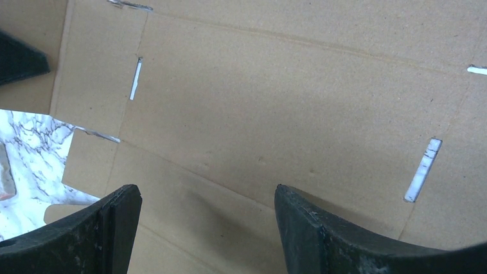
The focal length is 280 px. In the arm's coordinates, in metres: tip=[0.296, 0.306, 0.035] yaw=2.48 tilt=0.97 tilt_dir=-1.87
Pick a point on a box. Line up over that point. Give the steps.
Box: pixel (300, 93)
Spot straight below the gripper: (222, 188)
Offset right in the image: about 0.047 m
Offset up in the image: about 0.050 m
Image right, in the arm's axes = (cos(yaw), sin(yaw)) = (cos(2.48), sin(2.48)) = (-0.789, 0.614)
Image up, in the arm's axes = (-sin(yaw), cos(yaw)) = (-0.614, -0.789)
Move = offset right * image right + offset up * image up = 0.047 * (-0.789, 0.614) + 0.050 * (-0.614, -0.789) = (-0.068, -0.011) m
Goal = tip + move = (0.296, 0.306) + (-0.068, -0.011) = (0.228, 0.295) m
Distance to move = sqrt((-0.068)^2 + (-0.011)^2) = 0.069 m
Lined up before the move (within 0.02 m)? 0.069 >= 0.02, so no
